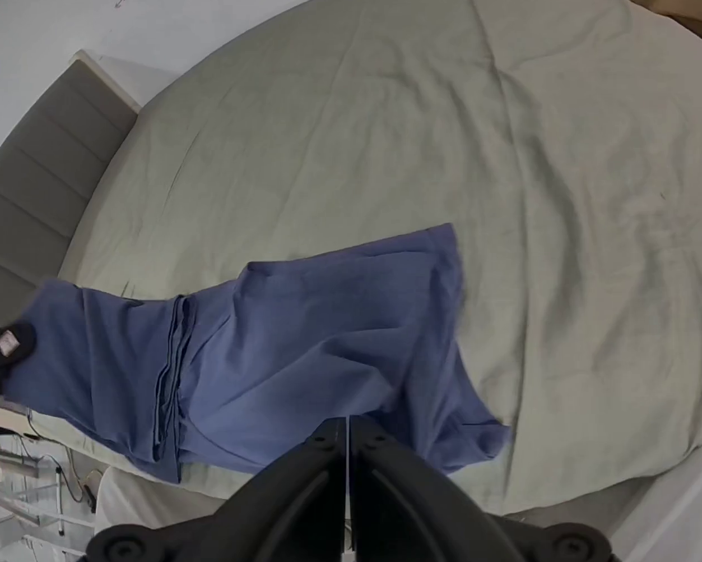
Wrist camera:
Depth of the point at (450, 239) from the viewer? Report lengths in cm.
22.7 centimetres
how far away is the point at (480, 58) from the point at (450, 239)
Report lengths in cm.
27.1 centimetres
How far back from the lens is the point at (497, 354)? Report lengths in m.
0.185 metres
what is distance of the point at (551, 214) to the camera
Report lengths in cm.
20.5 centimetres
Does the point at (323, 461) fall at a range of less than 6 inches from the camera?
yep
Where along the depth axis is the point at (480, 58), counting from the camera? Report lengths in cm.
30.9 centimetres
